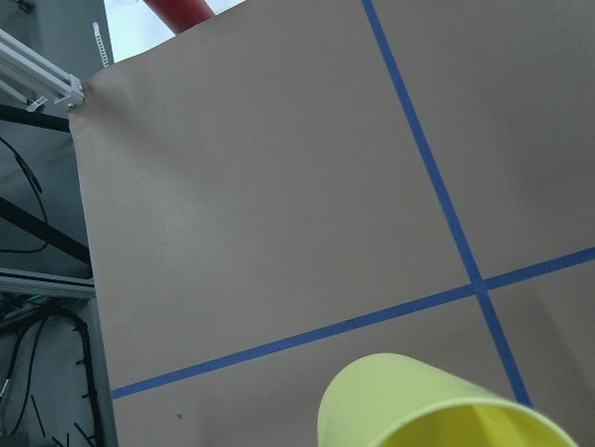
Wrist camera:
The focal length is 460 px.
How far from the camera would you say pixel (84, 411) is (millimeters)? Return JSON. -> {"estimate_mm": 1330}
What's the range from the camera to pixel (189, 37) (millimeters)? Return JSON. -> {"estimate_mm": 573}
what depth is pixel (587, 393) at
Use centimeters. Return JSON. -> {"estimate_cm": 36.5}
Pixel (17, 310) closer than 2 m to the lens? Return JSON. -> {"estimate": true}
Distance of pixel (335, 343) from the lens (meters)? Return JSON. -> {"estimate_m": 0.436}
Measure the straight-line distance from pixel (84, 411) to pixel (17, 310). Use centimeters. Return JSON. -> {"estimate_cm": 41.1}
